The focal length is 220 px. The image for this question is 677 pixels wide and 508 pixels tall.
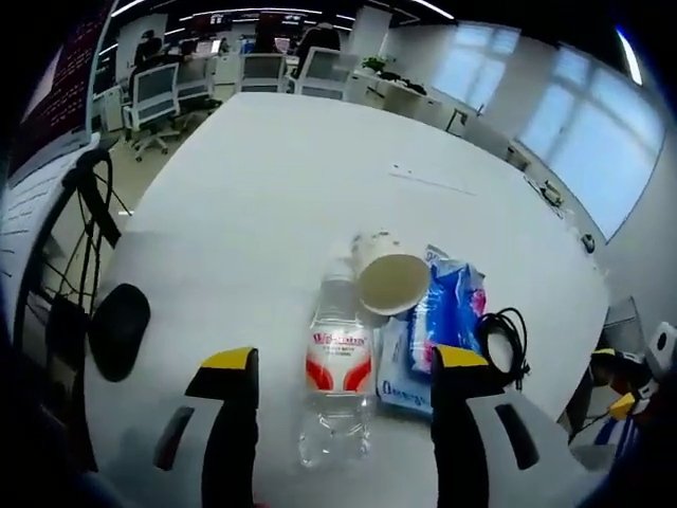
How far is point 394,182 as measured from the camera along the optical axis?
0.416 meters

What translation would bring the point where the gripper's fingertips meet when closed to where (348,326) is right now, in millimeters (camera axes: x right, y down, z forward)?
(5, 2, 29)

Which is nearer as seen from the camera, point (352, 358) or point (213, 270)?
point (352, 358)

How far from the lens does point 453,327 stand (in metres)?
0.198

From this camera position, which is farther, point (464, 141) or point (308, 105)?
point (464, 141)

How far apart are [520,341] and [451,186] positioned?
387 mm

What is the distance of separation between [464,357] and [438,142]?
0.882 m

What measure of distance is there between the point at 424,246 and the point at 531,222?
59.2cm

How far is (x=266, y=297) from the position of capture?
0.207 meters

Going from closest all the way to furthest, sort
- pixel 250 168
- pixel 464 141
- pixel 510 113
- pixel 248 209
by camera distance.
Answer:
pixel 248 209
pixel 250 168
pixel 464 141
pixel 510 113

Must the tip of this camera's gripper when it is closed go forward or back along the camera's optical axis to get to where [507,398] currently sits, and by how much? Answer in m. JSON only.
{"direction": "back", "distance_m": 0.079}

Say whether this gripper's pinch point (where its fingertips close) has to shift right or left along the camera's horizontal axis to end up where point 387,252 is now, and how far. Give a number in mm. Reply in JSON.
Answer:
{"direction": "right", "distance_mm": 36}

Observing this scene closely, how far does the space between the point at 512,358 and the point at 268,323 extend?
1.056ft

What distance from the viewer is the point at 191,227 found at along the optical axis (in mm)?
231

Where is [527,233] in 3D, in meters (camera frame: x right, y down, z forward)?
(0.535, -0.056, 0.495)

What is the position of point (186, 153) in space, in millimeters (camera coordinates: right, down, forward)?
(-311, -193, 325)

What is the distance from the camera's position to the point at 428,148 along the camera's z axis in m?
0.645

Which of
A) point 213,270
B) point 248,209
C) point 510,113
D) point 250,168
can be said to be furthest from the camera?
point 510,113

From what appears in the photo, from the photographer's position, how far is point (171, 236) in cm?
21.4

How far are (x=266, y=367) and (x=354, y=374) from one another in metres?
0.084

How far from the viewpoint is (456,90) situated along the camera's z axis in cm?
269.6

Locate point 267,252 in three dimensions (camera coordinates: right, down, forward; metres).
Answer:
(-0.088, 0.000, 0.241)

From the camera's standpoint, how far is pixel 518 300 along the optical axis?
1.000 ft

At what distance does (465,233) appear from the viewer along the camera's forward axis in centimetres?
37.7

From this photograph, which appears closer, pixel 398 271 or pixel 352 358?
pixel 352 358

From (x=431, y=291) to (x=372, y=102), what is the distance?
3.981 m

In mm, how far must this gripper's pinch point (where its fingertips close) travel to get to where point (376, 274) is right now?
70
